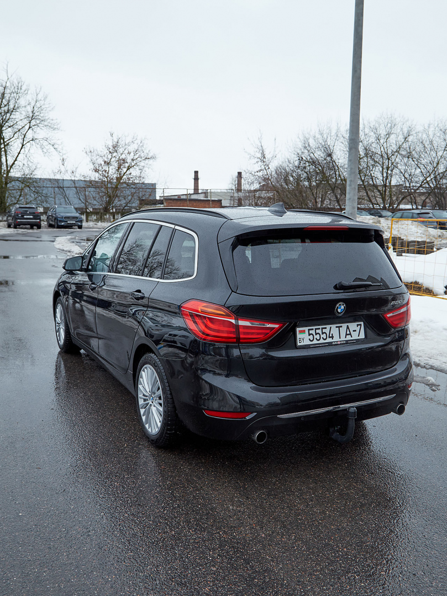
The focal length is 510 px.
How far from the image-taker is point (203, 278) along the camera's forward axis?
324 cm

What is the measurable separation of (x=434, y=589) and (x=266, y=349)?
1.43m

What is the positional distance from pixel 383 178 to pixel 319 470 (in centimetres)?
4010

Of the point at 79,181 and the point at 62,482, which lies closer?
the point at 62,482

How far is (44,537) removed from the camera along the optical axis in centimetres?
268

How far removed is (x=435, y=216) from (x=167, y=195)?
24.4 m

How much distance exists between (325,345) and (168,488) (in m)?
1.33

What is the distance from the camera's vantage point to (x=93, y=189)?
140ft

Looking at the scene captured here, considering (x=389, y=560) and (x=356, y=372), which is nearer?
(x=389, y=560)

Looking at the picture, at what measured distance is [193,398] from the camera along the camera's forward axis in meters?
3.21

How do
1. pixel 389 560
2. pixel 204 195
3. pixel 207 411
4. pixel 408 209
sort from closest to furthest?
1. pixel 389 560
2. pixel 207 411
3. pixel 408 209
4. pixel 204 195

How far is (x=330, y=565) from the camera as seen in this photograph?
98.3 inches

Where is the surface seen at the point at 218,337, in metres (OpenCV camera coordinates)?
(-0.03, 0.24, 3.06)

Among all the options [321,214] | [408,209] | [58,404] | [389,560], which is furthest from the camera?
[408,209]

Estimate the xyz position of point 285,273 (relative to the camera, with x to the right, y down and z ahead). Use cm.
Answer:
(39, -15, 316)

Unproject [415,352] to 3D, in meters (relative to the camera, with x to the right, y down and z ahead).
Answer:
(2.32, 0.66, 6.17)

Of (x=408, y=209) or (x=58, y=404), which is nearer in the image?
(x=58, y=404)

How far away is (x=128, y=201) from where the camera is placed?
4312 centimetres

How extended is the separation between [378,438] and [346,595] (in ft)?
5.92

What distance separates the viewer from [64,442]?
12.5 ft

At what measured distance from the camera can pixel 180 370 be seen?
3279mm

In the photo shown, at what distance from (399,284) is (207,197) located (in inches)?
1939

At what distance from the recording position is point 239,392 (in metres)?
3.04
